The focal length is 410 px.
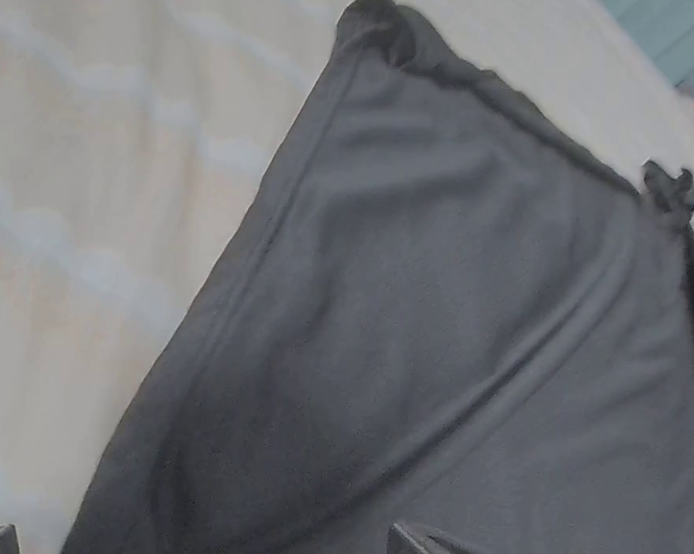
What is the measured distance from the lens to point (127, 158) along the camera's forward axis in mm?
141

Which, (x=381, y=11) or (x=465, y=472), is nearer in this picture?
(x=465, y=472)

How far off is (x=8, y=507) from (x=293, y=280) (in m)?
0.13

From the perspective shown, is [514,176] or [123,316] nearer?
[123,316]

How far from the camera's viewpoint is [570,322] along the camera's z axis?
0.823 feet

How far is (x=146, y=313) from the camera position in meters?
0.12

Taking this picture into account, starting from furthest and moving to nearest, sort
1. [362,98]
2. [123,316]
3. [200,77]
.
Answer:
[362,98], [200,77], [123,316]

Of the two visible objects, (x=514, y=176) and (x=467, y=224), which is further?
(x=514, y=176)

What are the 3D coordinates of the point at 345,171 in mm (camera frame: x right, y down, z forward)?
(0, -48, 192)

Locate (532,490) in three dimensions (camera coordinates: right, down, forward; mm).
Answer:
(96, 97, 187)

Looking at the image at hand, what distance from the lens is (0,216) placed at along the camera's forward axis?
0.11 m

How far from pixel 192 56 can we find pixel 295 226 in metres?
0.10

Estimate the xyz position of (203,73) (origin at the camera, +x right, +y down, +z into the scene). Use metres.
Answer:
(-0.061, -0.099, 0.179)

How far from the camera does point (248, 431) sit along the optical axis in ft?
0.41

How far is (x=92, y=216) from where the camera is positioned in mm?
126

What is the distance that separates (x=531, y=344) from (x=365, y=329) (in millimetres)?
108

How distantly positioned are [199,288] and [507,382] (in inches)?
5.97

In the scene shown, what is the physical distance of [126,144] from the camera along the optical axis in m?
0.14

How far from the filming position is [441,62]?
0.25 m

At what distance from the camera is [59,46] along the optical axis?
0.14 metres

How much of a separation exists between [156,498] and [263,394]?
0.161ft

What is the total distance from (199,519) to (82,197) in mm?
119

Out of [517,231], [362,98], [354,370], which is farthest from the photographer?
[517,231]
